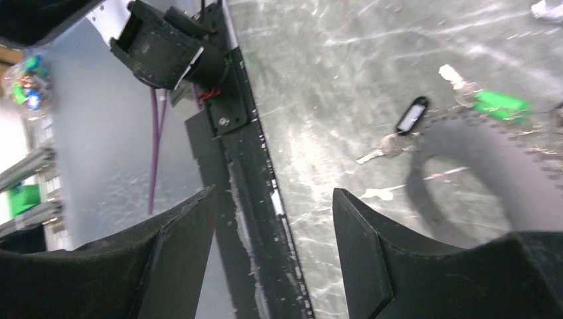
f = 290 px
- tool tip to the black tag: 23 cm
- tool tip to the green key along axis: 14 cm
- fingertip-to-green key lateral offset: 22 cm to the right
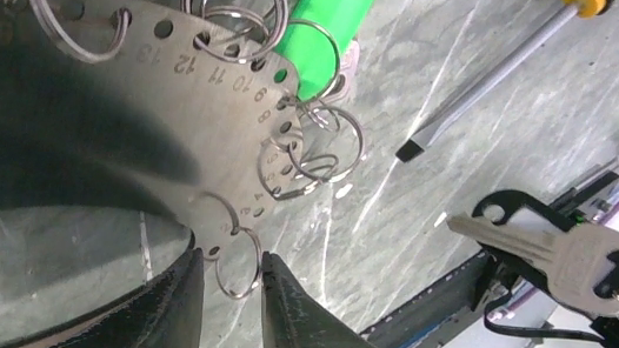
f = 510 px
- tool tip to the silver black-headed key at [567, 259]: 10 cm
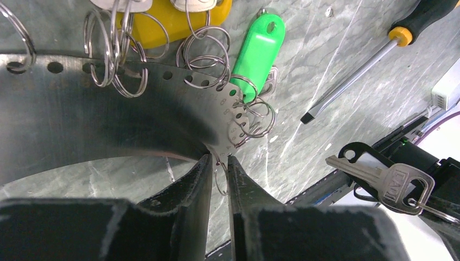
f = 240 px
- tool tip to the green-headed key at [257, 46]: 7 cm
